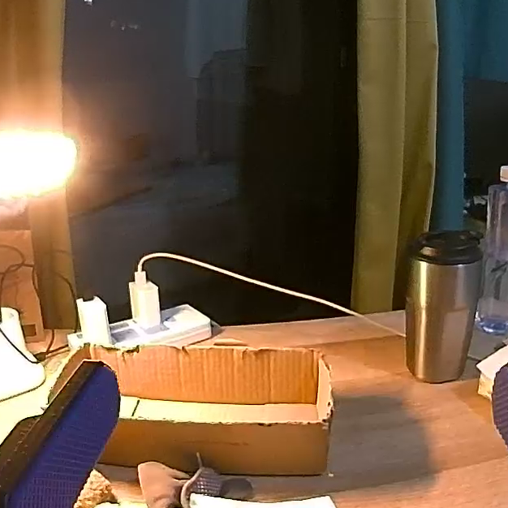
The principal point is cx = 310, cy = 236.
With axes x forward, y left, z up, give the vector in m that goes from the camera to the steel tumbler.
(0.506, -0.146, -0.044)
